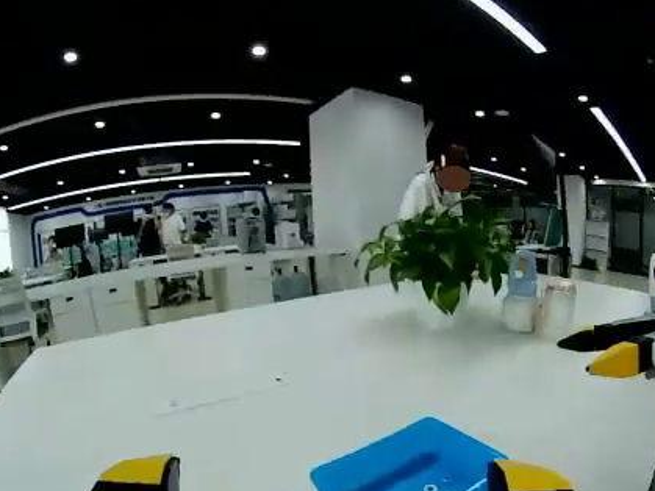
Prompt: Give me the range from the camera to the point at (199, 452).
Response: 345 millimeters

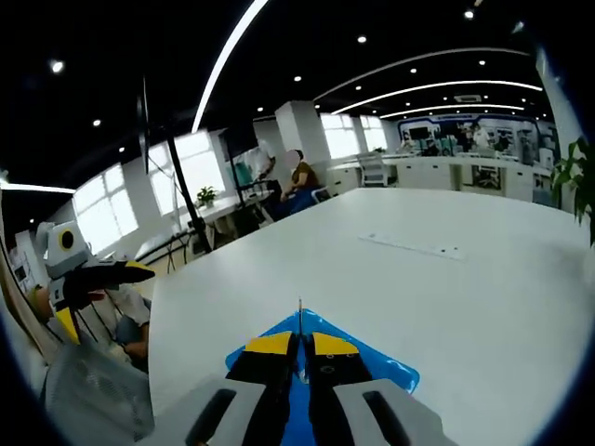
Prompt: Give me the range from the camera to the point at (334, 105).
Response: 4344 millimeters

